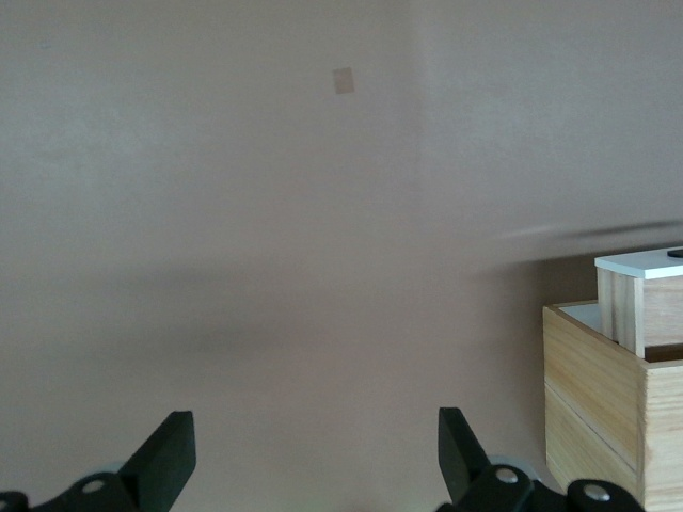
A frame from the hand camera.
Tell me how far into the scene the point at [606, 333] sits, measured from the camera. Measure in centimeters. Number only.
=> 45.8
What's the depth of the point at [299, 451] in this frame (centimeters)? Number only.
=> 61.5
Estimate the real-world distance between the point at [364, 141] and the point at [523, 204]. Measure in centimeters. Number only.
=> 22.7
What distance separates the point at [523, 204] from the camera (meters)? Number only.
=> 0.549
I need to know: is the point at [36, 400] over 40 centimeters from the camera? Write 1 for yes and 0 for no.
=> 1
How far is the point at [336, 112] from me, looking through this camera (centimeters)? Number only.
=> 52.8
